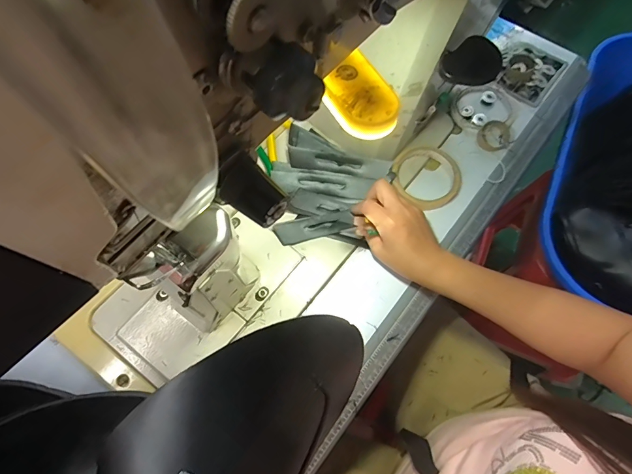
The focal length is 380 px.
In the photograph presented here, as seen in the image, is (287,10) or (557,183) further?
(557,183)

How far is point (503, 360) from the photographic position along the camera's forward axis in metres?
0.55

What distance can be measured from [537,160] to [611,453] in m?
1.09

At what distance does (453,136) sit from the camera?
54.0cm

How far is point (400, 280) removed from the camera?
18.11 inches

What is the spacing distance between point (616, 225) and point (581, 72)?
0.25 m

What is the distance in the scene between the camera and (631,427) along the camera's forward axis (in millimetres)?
237

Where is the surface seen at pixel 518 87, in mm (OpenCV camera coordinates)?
(307, -225, 561)

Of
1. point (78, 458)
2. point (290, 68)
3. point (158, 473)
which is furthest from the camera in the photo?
point (78, 458)

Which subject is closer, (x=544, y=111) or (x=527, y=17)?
(x=544, y=111)

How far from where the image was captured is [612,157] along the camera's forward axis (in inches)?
25.12

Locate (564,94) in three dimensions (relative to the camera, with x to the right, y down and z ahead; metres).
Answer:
(0.381, -0.217, 0.565)

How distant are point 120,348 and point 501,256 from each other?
3.753ft

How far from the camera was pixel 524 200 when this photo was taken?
867 mm

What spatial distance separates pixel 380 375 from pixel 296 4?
40.3 centimetres

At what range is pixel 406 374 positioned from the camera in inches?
22.07

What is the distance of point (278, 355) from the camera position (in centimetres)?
31.6

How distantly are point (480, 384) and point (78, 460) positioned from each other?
18.89 inches

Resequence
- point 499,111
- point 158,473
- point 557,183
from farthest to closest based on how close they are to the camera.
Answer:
point 557,183
point 499,111
point 158,473

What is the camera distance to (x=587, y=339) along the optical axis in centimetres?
38.2

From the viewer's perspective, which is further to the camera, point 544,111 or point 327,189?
point 544,111

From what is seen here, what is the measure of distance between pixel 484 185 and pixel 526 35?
0.951ft

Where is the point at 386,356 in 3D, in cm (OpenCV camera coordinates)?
(8.4, 14.0, 44.4)
